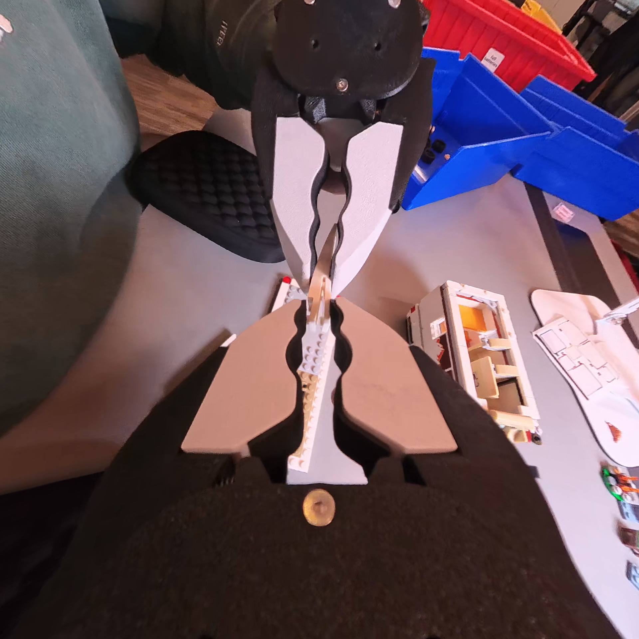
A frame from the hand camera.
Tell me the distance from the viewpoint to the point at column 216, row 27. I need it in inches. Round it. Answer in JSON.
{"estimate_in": 9}
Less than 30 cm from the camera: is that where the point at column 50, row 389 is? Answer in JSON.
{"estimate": true}
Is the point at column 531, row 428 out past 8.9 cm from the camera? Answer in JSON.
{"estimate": true}
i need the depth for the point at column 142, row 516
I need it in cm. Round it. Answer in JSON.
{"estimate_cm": 5}
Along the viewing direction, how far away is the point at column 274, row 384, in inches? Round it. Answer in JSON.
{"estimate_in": 3}
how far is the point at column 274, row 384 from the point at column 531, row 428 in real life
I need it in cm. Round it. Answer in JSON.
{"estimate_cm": 21}
